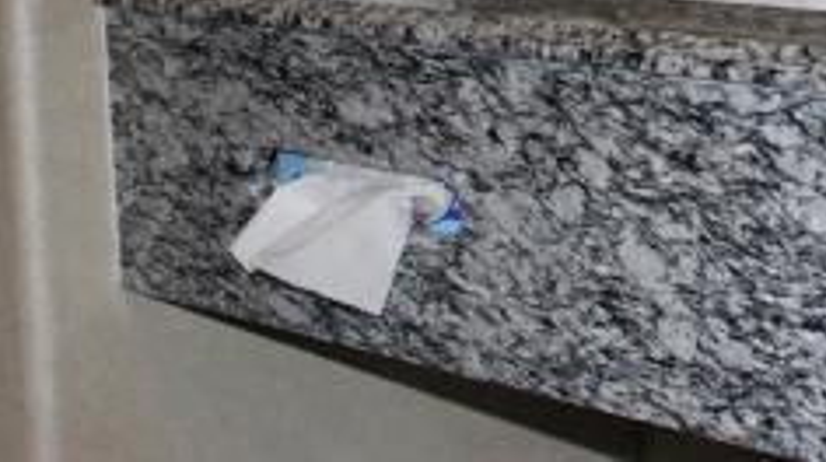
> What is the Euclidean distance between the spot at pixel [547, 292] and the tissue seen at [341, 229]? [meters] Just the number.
0.20
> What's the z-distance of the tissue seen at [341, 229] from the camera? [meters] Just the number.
2.34
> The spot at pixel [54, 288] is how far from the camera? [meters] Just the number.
2.53
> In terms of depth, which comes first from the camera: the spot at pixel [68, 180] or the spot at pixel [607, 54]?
spot at pixel [607, 54]
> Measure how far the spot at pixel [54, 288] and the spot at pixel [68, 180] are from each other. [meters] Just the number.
0.09
